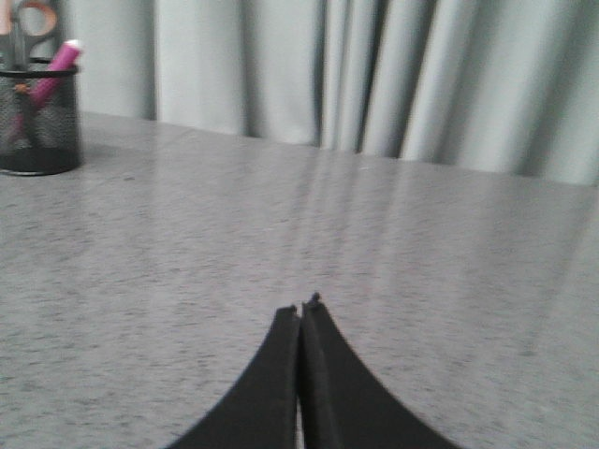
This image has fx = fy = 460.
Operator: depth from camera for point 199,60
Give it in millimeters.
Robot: 624 mm
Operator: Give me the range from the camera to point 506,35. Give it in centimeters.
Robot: 57.9 cm
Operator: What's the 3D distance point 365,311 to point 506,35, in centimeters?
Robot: 45.5 cm
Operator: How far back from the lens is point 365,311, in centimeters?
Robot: 30.0 cm
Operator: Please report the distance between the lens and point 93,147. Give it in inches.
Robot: 21.3 in
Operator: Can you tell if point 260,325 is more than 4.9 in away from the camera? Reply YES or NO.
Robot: YES
